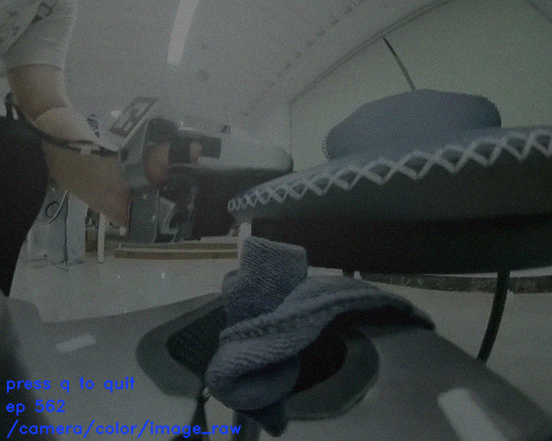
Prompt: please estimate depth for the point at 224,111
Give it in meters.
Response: 3.09

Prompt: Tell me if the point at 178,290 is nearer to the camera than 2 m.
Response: yep

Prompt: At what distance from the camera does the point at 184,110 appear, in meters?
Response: 2.62

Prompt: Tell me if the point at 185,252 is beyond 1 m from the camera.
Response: yep

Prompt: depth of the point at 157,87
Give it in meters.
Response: 2.06

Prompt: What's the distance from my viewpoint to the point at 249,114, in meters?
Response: 3.28

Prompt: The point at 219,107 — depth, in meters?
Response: 3.01

